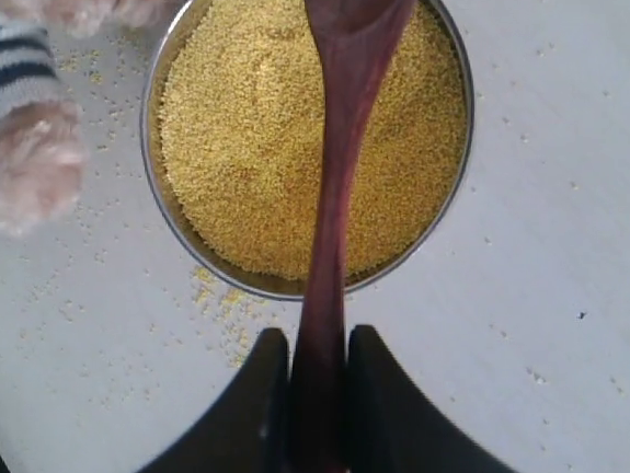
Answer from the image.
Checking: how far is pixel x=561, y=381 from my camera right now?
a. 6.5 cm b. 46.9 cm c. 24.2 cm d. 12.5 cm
c. 24.2 cm

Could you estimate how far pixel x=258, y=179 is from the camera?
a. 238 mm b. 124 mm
a. 238 mm

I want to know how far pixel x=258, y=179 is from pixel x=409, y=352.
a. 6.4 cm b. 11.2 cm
b. 11.2 cm

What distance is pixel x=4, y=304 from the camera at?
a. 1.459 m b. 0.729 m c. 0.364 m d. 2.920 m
c. 0.364 m

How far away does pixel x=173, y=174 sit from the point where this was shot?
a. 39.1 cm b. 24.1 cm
b. 24.1 cm

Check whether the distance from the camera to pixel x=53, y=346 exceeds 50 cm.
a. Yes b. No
b. No

